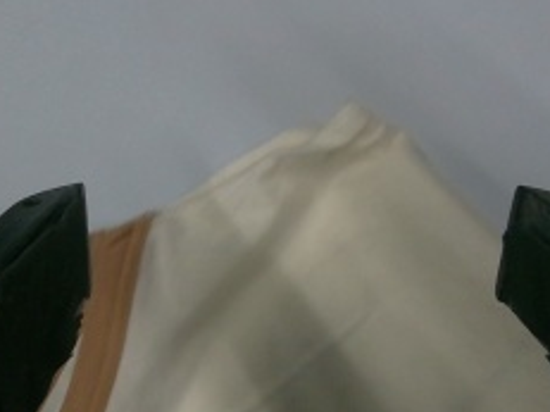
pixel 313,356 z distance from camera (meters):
0.14
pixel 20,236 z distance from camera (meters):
0.07
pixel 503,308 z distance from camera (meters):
0.14
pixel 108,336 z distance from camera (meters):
0.14
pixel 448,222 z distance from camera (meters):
0.15
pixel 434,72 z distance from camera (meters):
0.18
